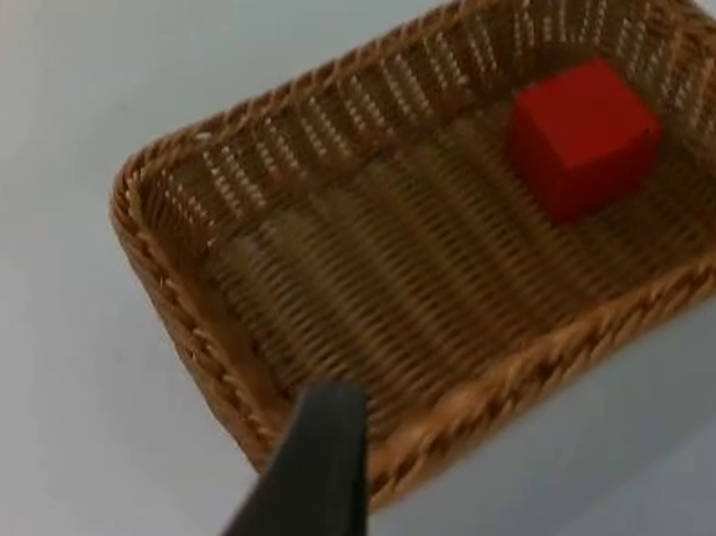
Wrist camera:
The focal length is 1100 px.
Grasp planning: width of the block located at 583,139?
Answer:
To grasp the block located at 583,139, the gripper must open about 7.0 centimeters.
Give the depth of the block located at 583,139 relative to the camera.
Answer:
From the lens, the block located at 583,139 is about 49.1 centimeters away.
